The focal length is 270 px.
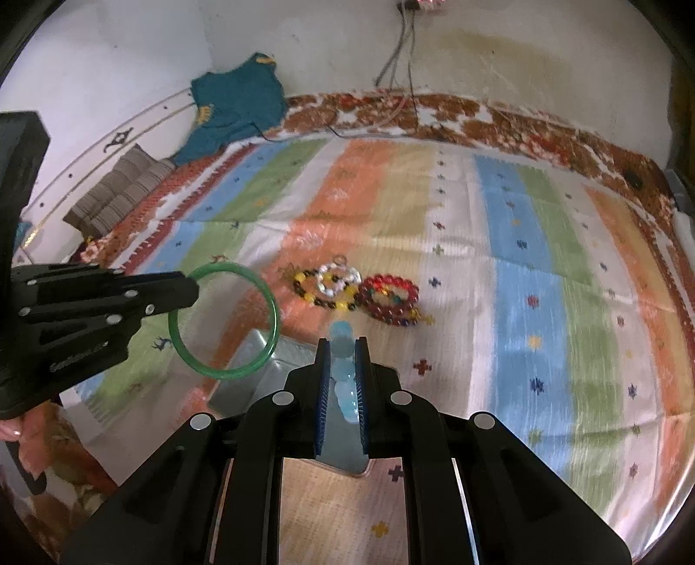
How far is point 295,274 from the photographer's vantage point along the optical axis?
358 millimetres

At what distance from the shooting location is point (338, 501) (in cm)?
17.5

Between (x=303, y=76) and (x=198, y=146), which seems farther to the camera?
(x=303, y=76)

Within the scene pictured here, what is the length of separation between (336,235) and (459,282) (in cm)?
19.1

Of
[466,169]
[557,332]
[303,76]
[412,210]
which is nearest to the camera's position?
[557,332]

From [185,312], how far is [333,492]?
11.66 inches

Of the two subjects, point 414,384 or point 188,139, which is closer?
point 414,384

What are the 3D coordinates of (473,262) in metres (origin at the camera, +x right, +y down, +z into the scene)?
(0.173, -0.029, 0.336)

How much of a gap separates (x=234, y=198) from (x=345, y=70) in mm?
735

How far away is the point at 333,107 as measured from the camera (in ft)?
2.624

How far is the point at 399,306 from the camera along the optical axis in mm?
311

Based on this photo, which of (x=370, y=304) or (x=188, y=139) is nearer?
(x=370, y=304)

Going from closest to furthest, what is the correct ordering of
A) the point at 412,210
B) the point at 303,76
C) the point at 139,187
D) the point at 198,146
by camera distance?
the point at 412,210, the point at 139,187, the point at 198,146, the point at 303,76

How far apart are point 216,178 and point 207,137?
0.986 feet

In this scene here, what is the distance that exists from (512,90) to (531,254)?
0.755 m

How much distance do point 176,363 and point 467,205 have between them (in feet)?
1.668

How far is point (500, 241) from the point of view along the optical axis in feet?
1.186

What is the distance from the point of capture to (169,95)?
0.712m

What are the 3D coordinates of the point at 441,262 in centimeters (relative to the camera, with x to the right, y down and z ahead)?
(12.8, -2.9, 34.4)

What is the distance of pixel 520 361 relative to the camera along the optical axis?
0.805ft

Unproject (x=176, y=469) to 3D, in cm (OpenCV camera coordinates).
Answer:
(-4.3, 4.6, 4.4)

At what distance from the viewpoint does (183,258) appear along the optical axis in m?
0.406

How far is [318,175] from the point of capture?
52.6 cm
